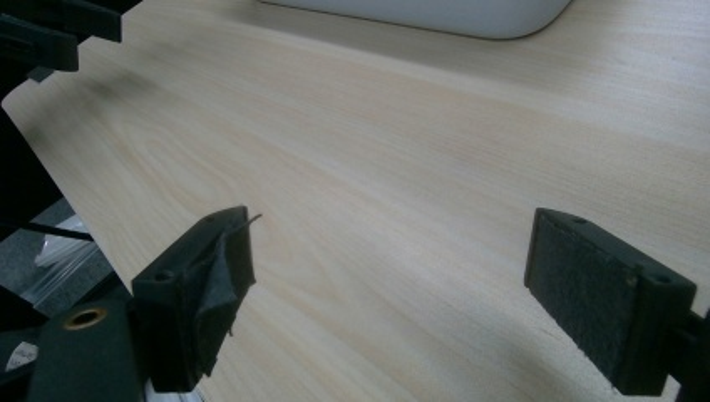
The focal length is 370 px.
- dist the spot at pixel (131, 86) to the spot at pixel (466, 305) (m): 0.35
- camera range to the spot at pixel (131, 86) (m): 0.33
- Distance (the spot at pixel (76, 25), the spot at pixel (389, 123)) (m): 0.28
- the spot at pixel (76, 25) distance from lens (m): 0.30
